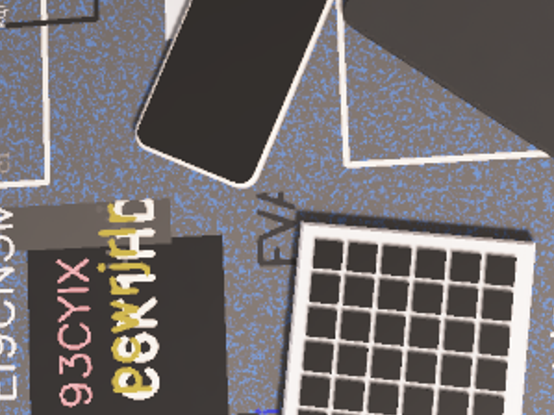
In this image, the depth of the spot at <478, 54> is roughly 808 mm.
In this image, the depth of the spot at <406, 319> is roughly 796 mm.
In this image, the depth of the spot at <132, 13> is roughly 851 mm.
In this image, the depth of the phone at <493, 36> is roughly 808 mm.
In this image, the depth of the spot at <189, 139> is roughly 830 mm.
In this image, the depth of the spot at <180, 375> is roughly 827 mm.
The straight-line distance between the phone at <493, 36> and the spot at <132, 13> is 212 mm.
The estimated depth of the spot at <239, 150> from the camera is 825 mm.
